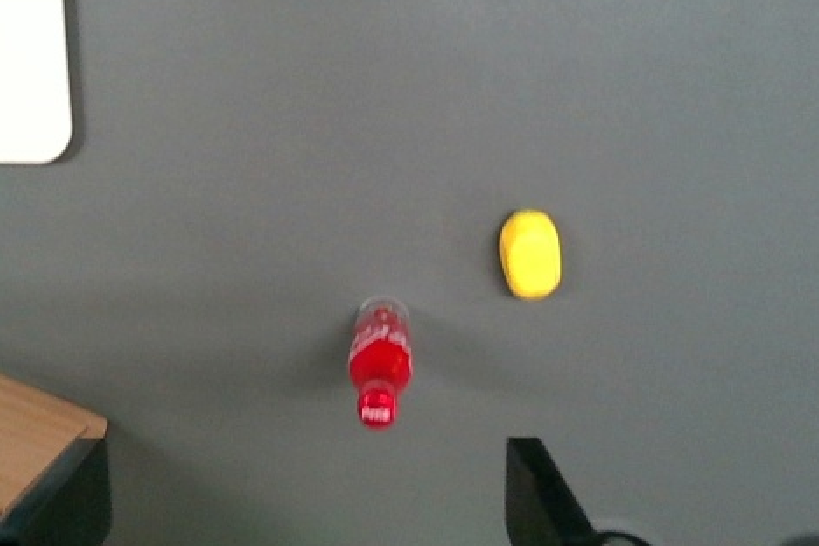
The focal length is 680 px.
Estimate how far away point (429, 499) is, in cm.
69.2
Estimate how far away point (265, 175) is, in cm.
63.6
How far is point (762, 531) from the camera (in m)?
0.68
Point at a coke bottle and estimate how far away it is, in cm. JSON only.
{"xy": [378, 350], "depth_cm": 53.2}
